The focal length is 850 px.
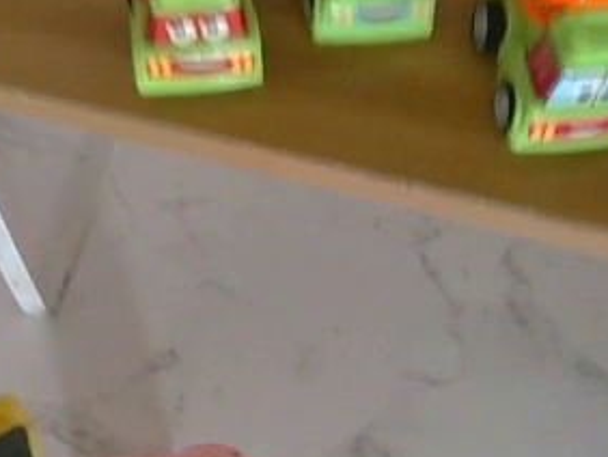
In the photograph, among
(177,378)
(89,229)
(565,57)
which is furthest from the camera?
(89,229)

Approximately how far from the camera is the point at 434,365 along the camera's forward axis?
351 millimetres

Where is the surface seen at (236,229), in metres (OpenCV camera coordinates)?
(-0.030, 0.001, 0.369)

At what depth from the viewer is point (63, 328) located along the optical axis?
13.51 inches

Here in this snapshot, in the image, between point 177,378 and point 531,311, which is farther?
point 531,311

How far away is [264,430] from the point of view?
33.3 centimetres

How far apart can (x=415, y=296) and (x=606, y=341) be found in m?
0.078

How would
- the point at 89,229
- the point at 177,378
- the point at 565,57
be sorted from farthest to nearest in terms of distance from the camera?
1. the point at 89,229
2. the point at 177,378
3. the point at 565,57

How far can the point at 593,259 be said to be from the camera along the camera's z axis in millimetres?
377

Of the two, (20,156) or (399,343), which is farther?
(20,156)

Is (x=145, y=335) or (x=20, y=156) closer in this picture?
(x=145, y=335)

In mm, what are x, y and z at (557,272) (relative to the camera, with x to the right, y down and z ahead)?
(104, 19, 373)

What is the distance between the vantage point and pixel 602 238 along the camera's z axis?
0.653 feet

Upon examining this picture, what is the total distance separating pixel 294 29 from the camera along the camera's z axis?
0.706 ft

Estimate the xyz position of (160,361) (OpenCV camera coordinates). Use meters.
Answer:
(-0.059, 0.054, 0.341)

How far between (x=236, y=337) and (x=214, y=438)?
0.043m

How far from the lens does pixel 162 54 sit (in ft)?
0.630

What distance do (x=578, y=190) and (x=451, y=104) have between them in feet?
0.114

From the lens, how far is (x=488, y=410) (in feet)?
1.130

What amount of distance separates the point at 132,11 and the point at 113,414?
7.24 inches

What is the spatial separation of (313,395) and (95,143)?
0.493ft

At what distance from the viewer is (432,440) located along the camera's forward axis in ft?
1.106
